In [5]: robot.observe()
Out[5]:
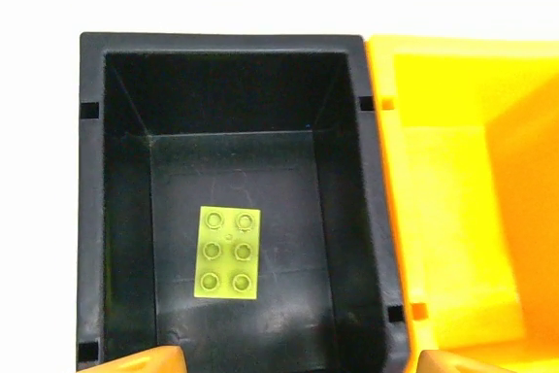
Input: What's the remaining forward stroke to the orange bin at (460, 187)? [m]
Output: 0.167
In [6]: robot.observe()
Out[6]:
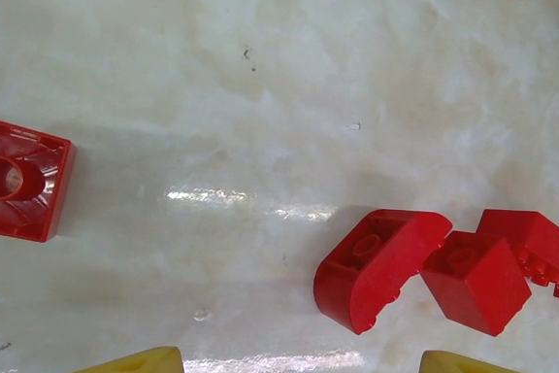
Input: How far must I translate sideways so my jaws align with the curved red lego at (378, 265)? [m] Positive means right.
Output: 0.030
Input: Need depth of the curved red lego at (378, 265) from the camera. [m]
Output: 0.151
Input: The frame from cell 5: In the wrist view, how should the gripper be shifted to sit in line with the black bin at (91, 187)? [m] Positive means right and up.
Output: [-0.078, 0.024]
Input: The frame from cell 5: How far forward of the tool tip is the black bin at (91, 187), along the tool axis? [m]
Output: 0.063
